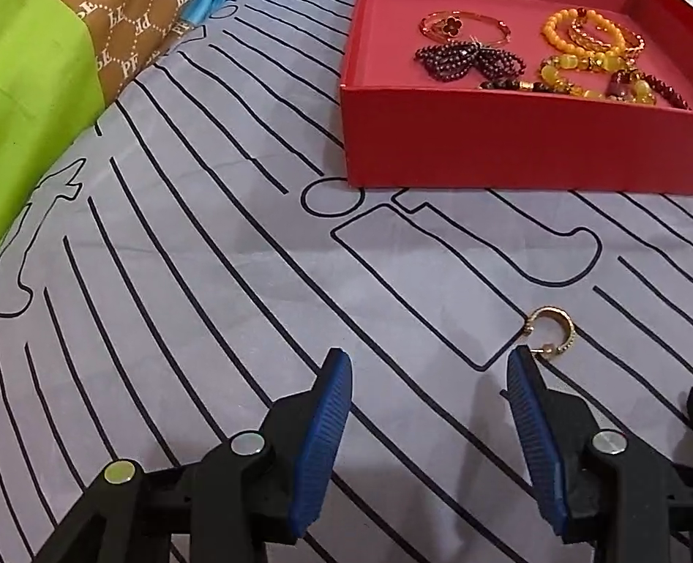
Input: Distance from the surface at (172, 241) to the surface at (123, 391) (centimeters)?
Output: 6
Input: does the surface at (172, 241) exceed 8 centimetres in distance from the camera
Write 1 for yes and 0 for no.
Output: 1
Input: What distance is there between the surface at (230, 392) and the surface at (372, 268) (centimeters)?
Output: 7
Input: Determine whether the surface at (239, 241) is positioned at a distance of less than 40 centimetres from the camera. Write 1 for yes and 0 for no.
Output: 1
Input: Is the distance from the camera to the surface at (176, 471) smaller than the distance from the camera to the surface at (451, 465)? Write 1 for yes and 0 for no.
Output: 1
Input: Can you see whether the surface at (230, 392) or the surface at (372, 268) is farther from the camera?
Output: surface at (372, 268)
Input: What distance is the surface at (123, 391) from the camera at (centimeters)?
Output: 14
